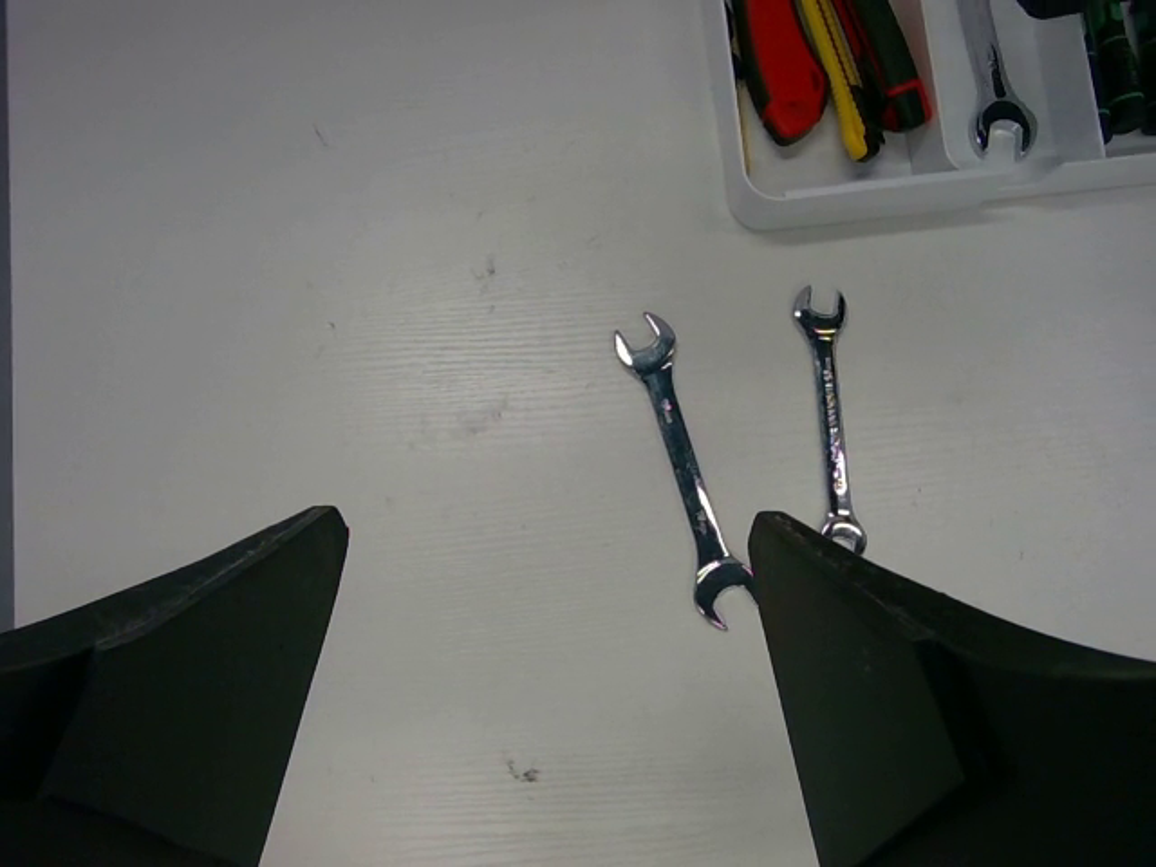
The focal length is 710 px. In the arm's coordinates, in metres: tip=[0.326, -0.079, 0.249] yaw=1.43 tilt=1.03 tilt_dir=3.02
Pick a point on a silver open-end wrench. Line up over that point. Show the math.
Silver open-end wrench: pixel (1001, 103)
Spot straight below the gripper: (575, 539)
Gap right in the image ≈ 0.235 m
Gap up in the image ≈ 0.236 m
Image right, in the arm's axes = (cos(yaw), sin(yaw)) = (cos(1.43), sin(1.43)) = (0.140, 0.990)
Image up, in the arm's axes = (-sin(yaw), cos(yaw)) = (-0.990, 0.140)
Move = gap right × image right + gap up × image up = 0.235 × (0.140, 0.990) + 0.236 × (-0.990, 0.140) = (-0.201, 0.266) m
Target = tip + move = (0.326, -0.079) + (-0.201, 0.266) = (0.125, 0.187) m
Length of the move = √((-0.201)² + 0.266²) = 0.333 m
Already lined up (within 0.02 m)? 0.333 ≥ 0.02, so no
